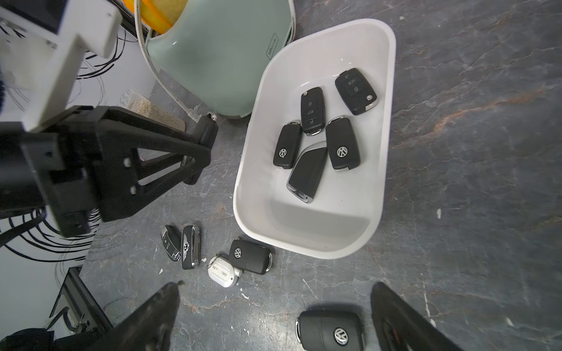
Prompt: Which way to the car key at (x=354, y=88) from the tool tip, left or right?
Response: Confirmed: right.

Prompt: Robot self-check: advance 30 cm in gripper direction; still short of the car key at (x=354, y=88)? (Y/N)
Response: N.

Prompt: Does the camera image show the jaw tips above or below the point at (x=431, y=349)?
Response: The jaw tips appear above the point at (x=431, y=349) in the camera image.

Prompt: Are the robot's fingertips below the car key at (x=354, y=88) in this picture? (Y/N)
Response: Y.

